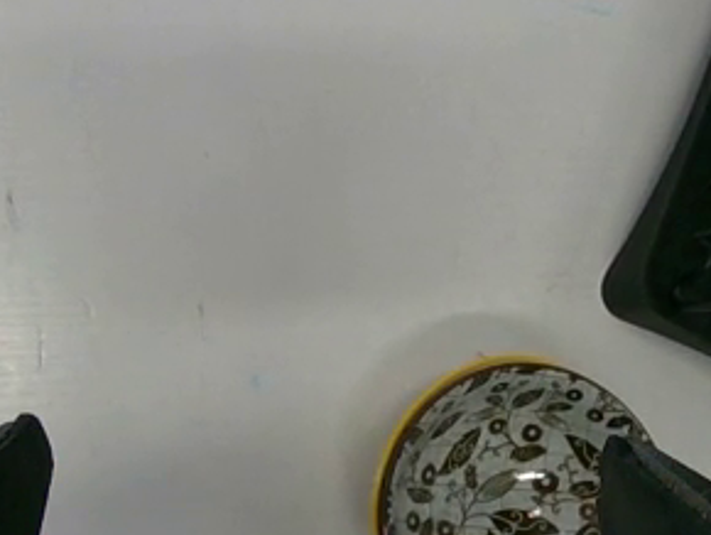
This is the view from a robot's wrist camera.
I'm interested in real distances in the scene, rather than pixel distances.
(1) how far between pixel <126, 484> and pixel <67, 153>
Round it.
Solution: Looks like 13 centimeters.
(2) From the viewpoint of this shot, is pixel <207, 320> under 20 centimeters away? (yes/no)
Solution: No.
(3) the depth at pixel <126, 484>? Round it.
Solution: It's about 38 centimeters away.
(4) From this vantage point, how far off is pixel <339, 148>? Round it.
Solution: 43 centimeters from the camera.
